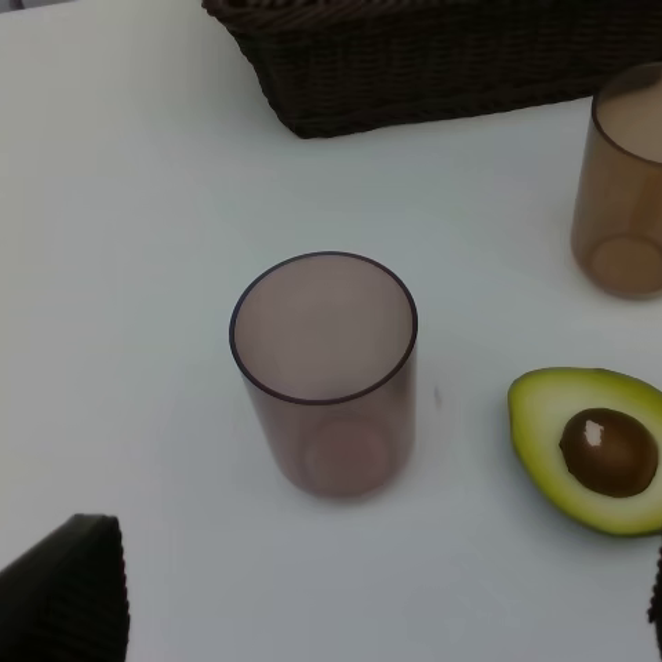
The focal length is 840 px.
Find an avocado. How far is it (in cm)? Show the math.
Position in the image: (607, 447)
Edges: (610, 371), (610, 533)
Size in pixels = 533 - 371 = 162 px
Actual size ≈ 7.2 cm
Distance = focal length * actual size / size in pixels = 840 * 7.2 / 162 = 37.3 cm
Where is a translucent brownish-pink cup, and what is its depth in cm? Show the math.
Position in the image: (323, 327)
Edges: (324, 253), (324, 495)
Size in pixels = 495 - 253 = 242 px
Actual size ≈ 10.9 cm
Distance = focal length * actual size / size in pixels = 840 * 10.9 / 242 = 37.8 cm
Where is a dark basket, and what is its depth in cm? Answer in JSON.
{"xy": [344, 65], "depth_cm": 46.9}
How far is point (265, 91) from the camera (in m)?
0.50
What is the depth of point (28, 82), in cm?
56.9
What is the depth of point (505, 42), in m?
0.47
